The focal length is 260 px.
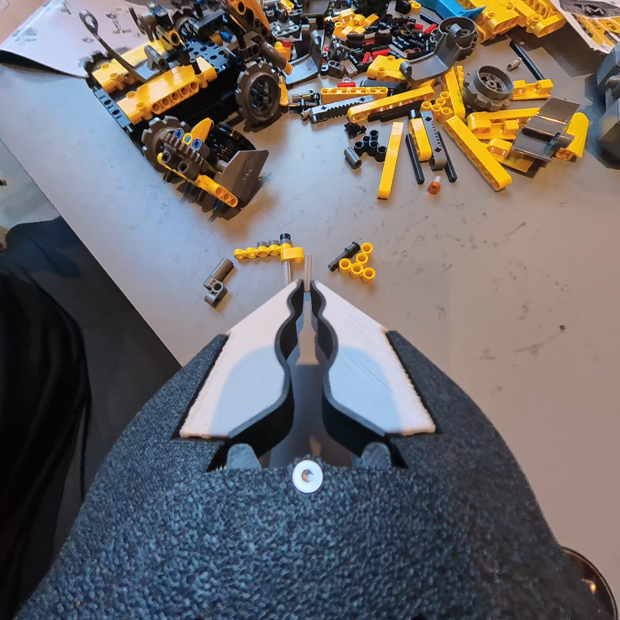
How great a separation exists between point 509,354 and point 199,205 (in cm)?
23.0

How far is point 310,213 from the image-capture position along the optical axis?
190 millimetres

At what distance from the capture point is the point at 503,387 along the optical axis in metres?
0.140

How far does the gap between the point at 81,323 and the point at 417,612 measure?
0.361 meters

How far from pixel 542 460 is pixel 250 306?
17.6 centimetres

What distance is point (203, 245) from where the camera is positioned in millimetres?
188

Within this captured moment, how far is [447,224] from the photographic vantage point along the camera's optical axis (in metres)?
0.176

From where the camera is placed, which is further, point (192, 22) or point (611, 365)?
point (192, 22)

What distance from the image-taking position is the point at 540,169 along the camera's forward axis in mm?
184

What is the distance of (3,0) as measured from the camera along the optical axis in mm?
297

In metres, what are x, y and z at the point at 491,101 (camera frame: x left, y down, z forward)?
(-0.134, -0.153, 0.191)

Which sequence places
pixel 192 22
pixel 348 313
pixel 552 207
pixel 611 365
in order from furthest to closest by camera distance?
1. pixel 192 22
2. pixel 552 207
3. pixel 611 365
4. pixel 348 313

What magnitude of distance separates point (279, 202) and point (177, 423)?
6.70 inches

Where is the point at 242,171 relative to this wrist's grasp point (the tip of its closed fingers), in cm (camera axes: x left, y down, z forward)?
(4.6, -8.1, 2.6)

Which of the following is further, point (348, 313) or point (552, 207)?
point (552, 207)

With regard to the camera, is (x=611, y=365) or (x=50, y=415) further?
(x=50, y=415)

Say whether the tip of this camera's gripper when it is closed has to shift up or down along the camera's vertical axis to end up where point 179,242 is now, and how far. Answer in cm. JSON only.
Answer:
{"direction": "up", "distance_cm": 3.5}

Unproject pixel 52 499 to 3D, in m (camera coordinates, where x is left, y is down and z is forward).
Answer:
(0.204, 0.150, 0.206)

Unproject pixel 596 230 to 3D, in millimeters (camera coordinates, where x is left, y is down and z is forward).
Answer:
(-181, -51, 165)

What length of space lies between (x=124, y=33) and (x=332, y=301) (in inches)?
16.28

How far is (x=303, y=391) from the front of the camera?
0.149 metres

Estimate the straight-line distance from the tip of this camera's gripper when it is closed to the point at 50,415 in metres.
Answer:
0.250

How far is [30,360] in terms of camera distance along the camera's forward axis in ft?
0.746

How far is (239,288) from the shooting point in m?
0.174

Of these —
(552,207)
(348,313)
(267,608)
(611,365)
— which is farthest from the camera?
(552,207)

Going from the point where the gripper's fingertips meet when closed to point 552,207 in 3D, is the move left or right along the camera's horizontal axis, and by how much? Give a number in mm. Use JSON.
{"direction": "right", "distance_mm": 162}

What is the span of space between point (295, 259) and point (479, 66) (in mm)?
241
